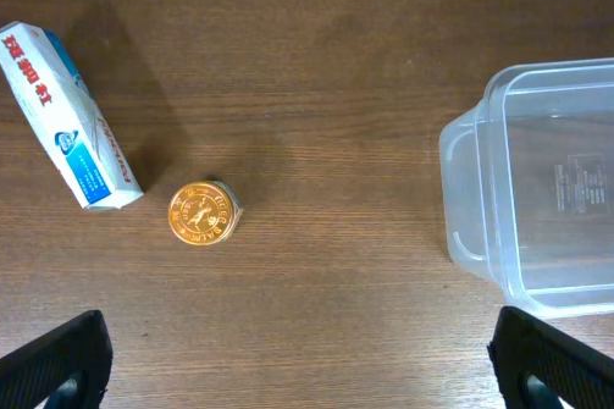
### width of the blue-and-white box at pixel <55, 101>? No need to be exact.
Approximately 4 cm.

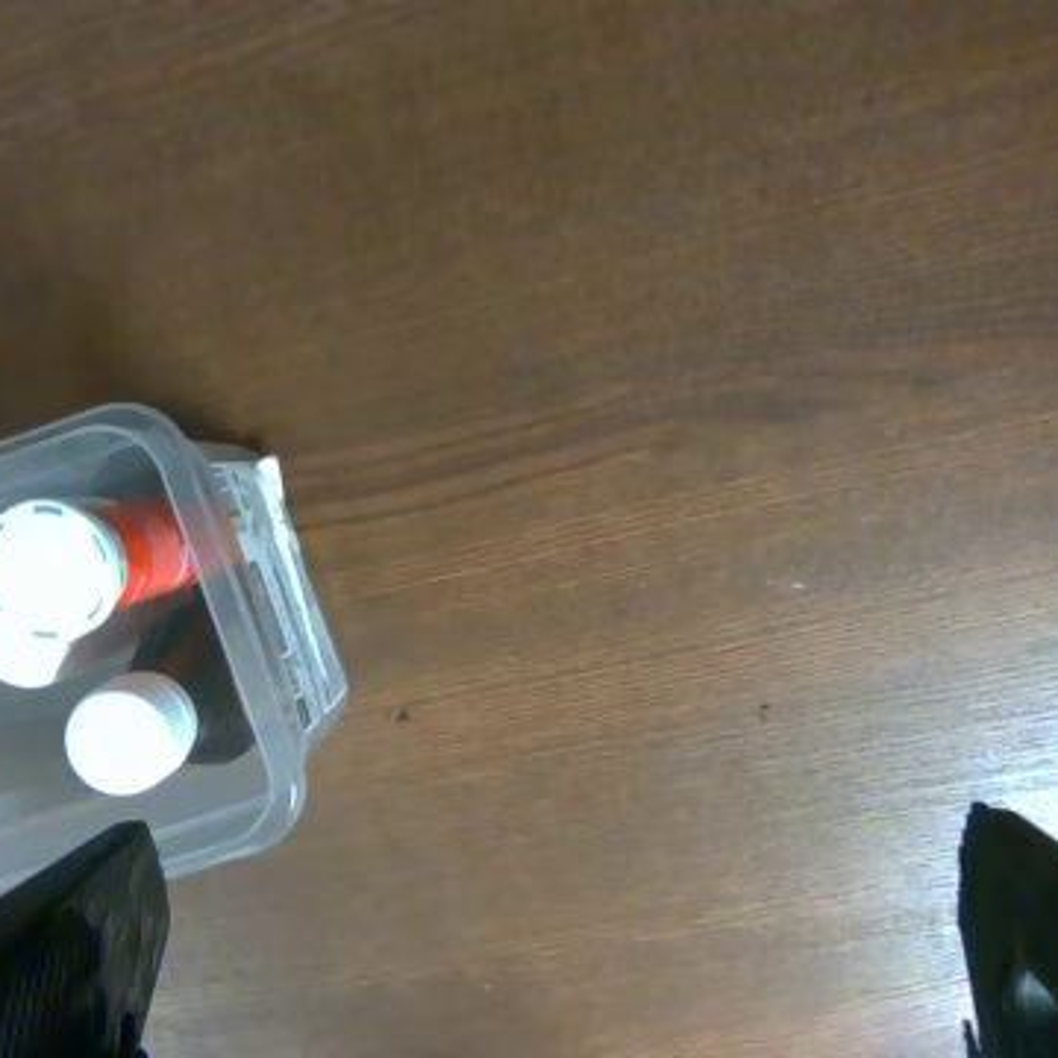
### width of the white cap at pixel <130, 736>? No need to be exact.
Approximately 3 cm.

